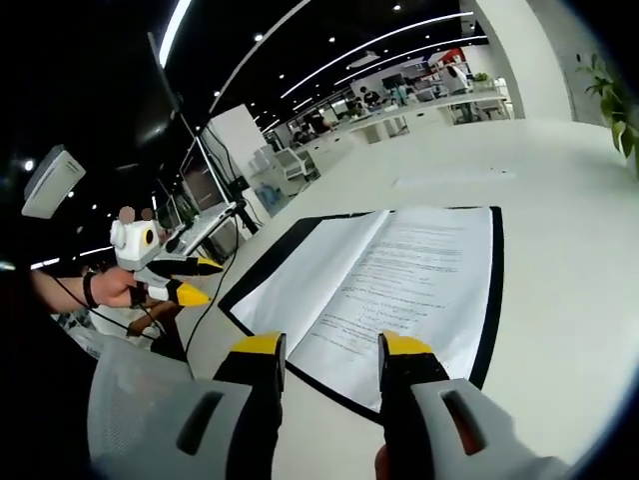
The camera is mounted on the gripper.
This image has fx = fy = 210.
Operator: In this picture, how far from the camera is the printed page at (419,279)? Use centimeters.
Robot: ~22.2 cm
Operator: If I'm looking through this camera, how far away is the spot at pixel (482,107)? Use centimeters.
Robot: ~238.2 cm
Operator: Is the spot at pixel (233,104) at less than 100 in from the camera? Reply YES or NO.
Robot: NO
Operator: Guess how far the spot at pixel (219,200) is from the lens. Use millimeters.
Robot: ~593 mm
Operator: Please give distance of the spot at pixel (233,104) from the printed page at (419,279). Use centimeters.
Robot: ~544.5 cm
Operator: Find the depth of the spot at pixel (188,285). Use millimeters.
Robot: ~249 mm
